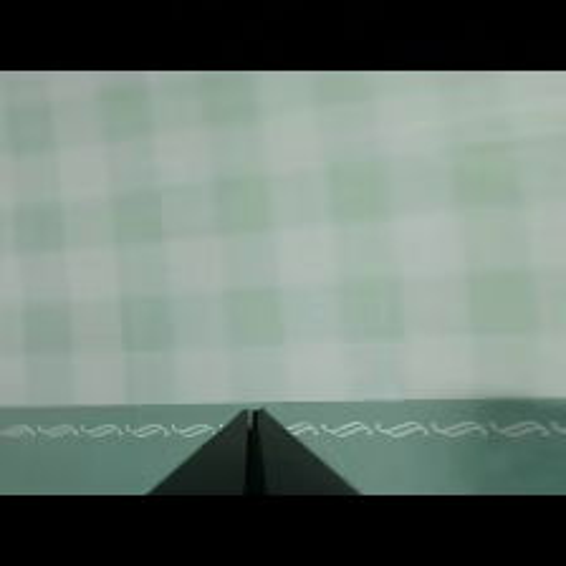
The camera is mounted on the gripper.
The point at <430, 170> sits 400 mm from the camera.
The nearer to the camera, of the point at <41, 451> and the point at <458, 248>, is the point at <458, 248>.
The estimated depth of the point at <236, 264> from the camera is 432 mm.
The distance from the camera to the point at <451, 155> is 395 mm.
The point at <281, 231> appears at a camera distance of 424 mm.
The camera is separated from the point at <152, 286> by 447 mm.
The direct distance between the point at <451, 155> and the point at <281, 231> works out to 126 mm.
